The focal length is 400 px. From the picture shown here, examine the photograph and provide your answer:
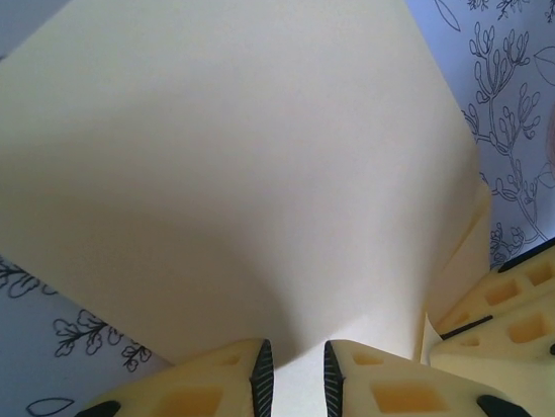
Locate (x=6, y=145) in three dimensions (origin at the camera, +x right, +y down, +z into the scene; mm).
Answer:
(-43, -10, 63)

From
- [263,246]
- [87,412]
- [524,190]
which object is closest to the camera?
[87,412]

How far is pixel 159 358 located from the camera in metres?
0.08

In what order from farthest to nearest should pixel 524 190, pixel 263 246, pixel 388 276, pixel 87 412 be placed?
pixel 524 190 → pixel 388 276 → pixel 263 246 → pixel 87 412

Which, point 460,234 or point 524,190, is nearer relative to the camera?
point 460,234

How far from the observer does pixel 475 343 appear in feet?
0.35

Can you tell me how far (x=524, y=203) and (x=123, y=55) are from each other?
0.491ft

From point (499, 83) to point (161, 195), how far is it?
0.12 m

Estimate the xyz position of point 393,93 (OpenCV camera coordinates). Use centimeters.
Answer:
(3.1, -3.1, 10.5)

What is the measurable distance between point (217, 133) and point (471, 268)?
0.315ft

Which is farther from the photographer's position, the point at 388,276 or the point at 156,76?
the point at 388,276

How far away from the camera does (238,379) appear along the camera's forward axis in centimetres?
7.0

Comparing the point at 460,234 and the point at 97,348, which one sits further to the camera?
the point at 460,234

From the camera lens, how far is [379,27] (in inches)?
3.94

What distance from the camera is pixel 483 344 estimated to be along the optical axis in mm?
101

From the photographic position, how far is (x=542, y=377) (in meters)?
0.08

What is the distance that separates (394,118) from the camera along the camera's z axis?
0.11m

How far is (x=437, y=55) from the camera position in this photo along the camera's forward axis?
0.11m

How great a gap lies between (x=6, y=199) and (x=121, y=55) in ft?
0.10

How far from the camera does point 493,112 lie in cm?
13.2

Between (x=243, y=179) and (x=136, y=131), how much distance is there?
0.02 m

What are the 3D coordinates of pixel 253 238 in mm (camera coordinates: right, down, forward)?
(-5, 7, 88)

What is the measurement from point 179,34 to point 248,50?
0.01m
